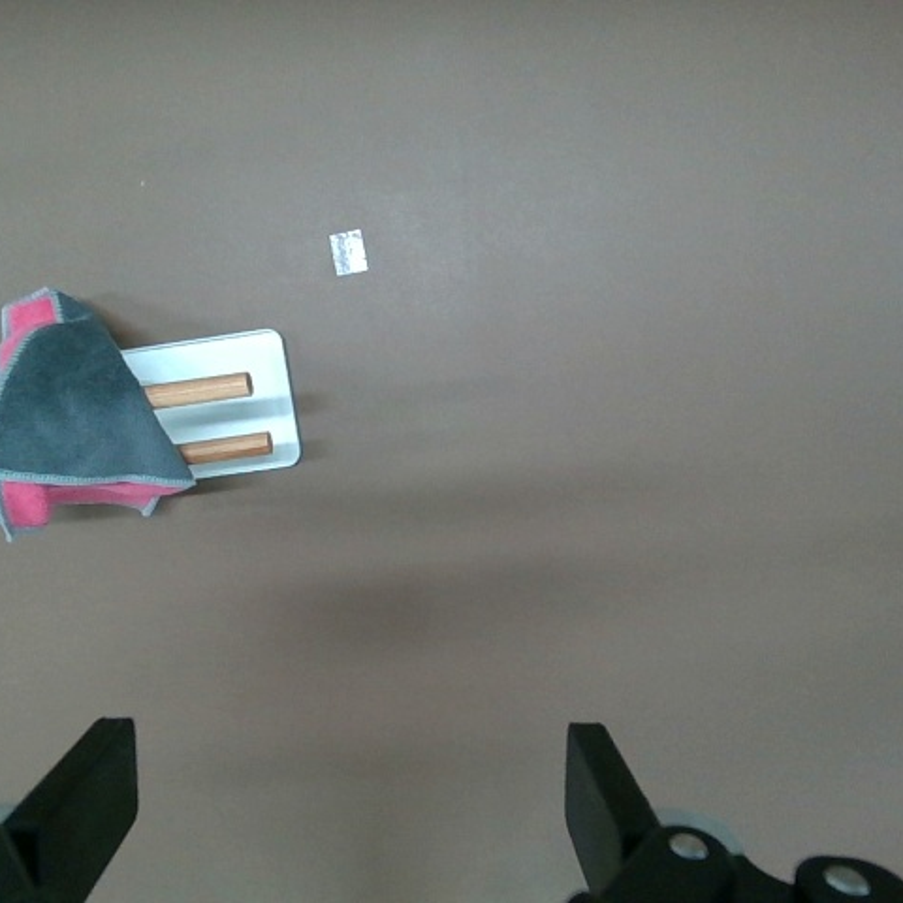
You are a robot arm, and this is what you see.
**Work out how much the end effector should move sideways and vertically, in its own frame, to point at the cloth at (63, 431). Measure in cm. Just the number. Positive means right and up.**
(-18.8, 5.6)

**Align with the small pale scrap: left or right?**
left

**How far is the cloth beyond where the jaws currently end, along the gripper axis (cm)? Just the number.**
26.6

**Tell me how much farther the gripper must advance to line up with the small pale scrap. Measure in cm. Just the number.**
39.5

